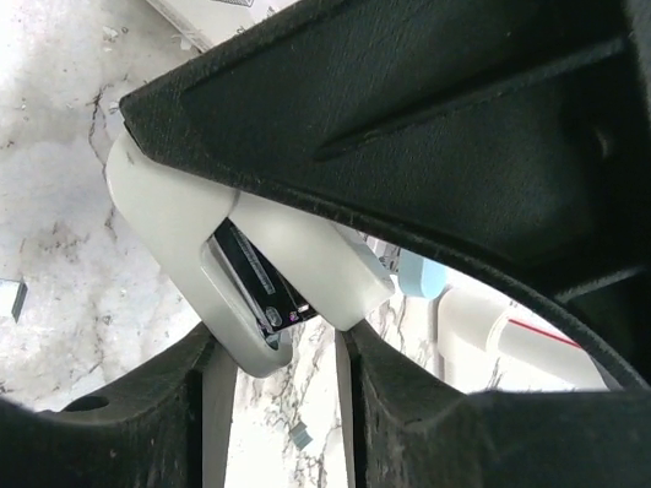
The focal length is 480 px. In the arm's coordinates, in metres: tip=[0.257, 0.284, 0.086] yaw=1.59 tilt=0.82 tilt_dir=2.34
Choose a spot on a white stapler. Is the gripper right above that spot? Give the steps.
White stapler: at (259, 264)
Where the gripper would land: (189, 249)
Offset right in the picture ≈ -0.022 m (measured in the arm's xy plane; from this camera angle, the point appears right of the landing spot)
Offset up in the picture ≈ 0.027 m (measured in the arm's xy plane; from this camera angle, the point appears below the landing spot)
Picture right, in the arm's axes = (cos(yaw), sin(yaw)) = (cos(1.59), sin(1.59)) = (-0.019, 1.000)
Picture up, in the arm's axes = (-sin(yaw), cos(yaw)) = (-1.000, -0.019)
Move = offset right * picture right + offset up * picture up = -0.022 * (-0.019, 1.000) + 0.027 * (-1.000, -0.019) = (-0.027, -0.023) m
Target = tip + move = (0.257, 0.284) + (-0.027, -0.023) = (0.230, 0.261) m
Distance to move = sqrt((-0.027)^2 + (-0.023)^2) = 0.035 m
Lined up (within 0.02 m)? 0.035 >= 0.02, so no
